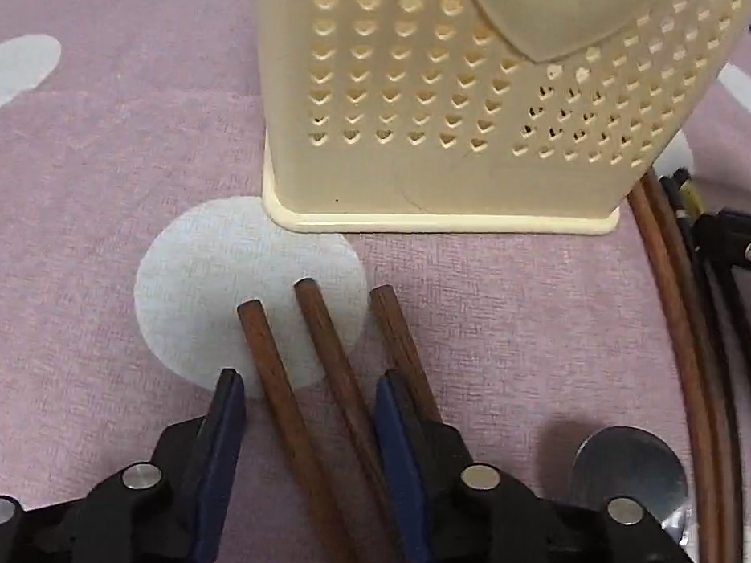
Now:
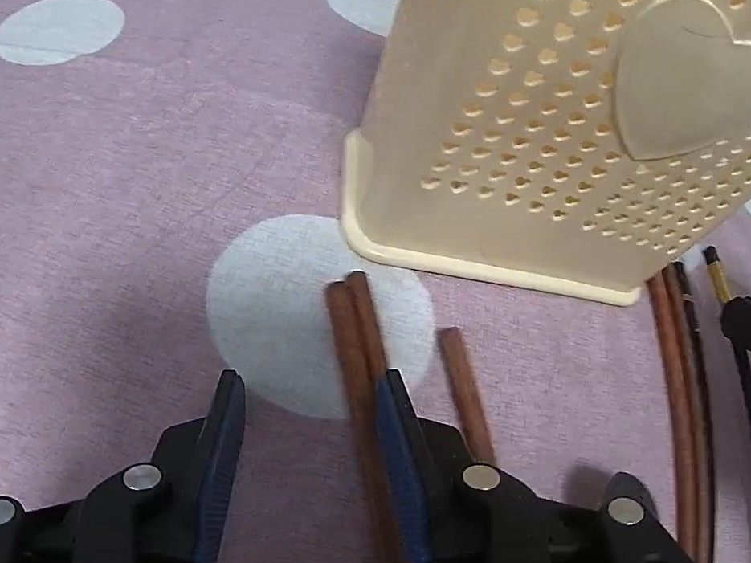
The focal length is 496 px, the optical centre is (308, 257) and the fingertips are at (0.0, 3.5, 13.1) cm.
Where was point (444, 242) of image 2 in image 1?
[364, 198]
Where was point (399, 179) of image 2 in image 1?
[291, 142]
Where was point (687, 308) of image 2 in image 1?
[682, 226]
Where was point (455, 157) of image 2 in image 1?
[332, 106]
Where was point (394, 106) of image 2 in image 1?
[266, 71]
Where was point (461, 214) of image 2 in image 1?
[369, 165]
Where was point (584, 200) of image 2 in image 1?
[499, 121]
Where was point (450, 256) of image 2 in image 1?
[377, 212]
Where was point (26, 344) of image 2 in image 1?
out of view
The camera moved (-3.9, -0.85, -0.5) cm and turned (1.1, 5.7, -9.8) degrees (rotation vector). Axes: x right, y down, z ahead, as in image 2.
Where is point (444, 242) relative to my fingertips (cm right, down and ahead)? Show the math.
In image 1: (364, 198)
Lens distortion: small
With the camera's turn undone = (364, 198) rotated by (-1.1, -5.7, 9.8) degrees = (323, 214)
Parallax in x = 323 - 444 = -121 px
Pixels from centre = 323 - 308 = 15 px
Depth = (focal length * move right - pixels from centre * move ahead) / parallax = (496 * (-3.9) - 15 * (-0.5)) / (-121) = (-1934.4 - (-7.5)) / (-121) = -1926.9 / (-121) = 15.9 cm
Right of the camera = (x - centre x) * depth / focal length = (444 - 308) * 15.9 / 496 = 4.4 cm
Down from the camera = (y - centre y) * depth / focal length = (242 - 257) * 15.9 / 496 = -0.5 cm
Offset = (right, down, depth) - fingertips = (4.4, -0.5, 15.9) - (0.0, 3.5, 13.1) = (4.4, -4.0, 2.8) cm
Would closing now pinch that exact spot? no
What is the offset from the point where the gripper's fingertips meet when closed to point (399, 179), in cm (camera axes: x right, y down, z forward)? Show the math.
In image 1: (291, 142)
Lens distortion: small
With the camera's turn undone = (291, 142) rotated by (-1.1, -5.7, 9.8) degrees = (261, 146)
Parallax in x = 261 - 399 = -138 px
Pixels from centre = 261 - 308 = -47 px
Depth = (focal length * move right - pixels from centre * move ahead) / parallax = (496 * (-3.9) - (-47) * (-0.5)) / (-138) = (-1934.4 - 23.5) / (-138) = -1957.9 / (-138) = 14.2 cm
Right of the camera = (x - centre x) * depth / focal length = (399 - 308) * 14.2 / 496 = 2.6 cm
Down from the camera = (y - centre y) * depth / focal length = (179 - 257) * 14.2 / 496 = -2.2 cm
Offset = (right, down, depth) - fingertips = (2.6, -2.2, 14.2) - (0.0, 3.5, 13.1) = (2.6, -5.7, 1.1) cm
Would closing now pinch that exact spot? no
